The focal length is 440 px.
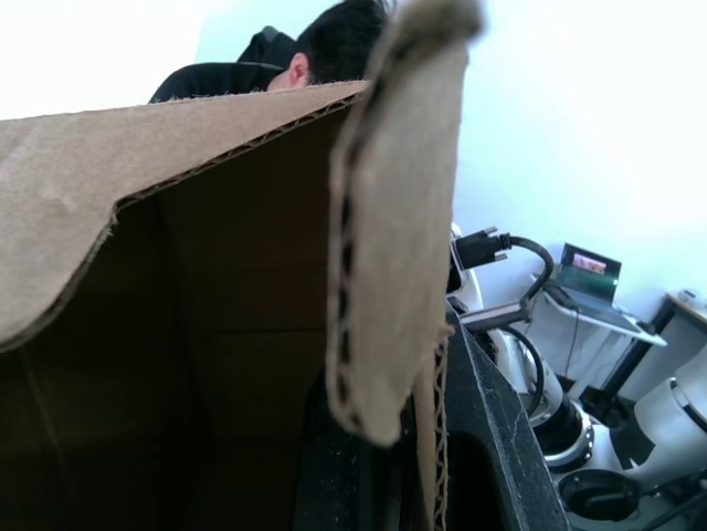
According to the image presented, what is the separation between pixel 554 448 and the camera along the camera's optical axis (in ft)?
1.193

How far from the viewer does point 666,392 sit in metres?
0.357

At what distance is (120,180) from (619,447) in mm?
429

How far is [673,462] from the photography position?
0.342 m

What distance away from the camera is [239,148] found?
61 mm

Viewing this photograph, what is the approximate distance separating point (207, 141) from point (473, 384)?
53 millimetres

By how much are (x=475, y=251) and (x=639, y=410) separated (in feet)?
0.807

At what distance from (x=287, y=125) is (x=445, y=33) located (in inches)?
0.96

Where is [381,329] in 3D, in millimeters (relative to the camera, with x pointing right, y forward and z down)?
(4, 56, 8)

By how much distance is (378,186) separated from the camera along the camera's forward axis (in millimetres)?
51

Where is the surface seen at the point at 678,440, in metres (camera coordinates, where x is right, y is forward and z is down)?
(0.258, 0.339, 0.140)

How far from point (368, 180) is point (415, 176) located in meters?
0.012

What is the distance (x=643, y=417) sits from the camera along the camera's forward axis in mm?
360

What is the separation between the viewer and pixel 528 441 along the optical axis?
0.065 m

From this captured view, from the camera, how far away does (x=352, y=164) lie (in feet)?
0.158

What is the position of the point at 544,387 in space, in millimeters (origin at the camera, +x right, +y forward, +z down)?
(155, 351, 101)

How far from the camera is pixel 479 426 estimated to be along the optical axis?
0.062 metres
